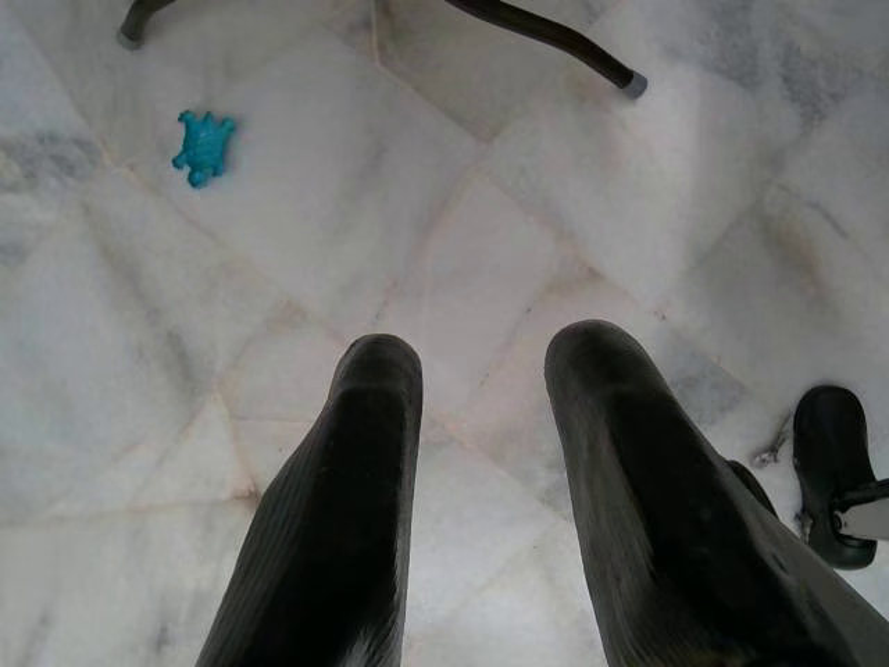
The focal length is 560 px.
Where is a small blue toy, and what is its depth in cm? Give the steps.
Pixel: (204, 145)
Opposite edges: (197, 187), (209, 112)
Size in pixels = √((209 − 197)² + (187 − 112)²) = 76 px
Actual size ≈ 9.5 cm
Distance from the camera = focal length × actual size ÷ size in pixels = 560 × 9.5 ÷ 76 = 70.0 cm
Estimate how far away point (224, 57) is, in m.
0.70
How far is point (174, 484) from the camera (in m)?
0.70
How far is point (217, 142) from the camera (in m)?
0.69
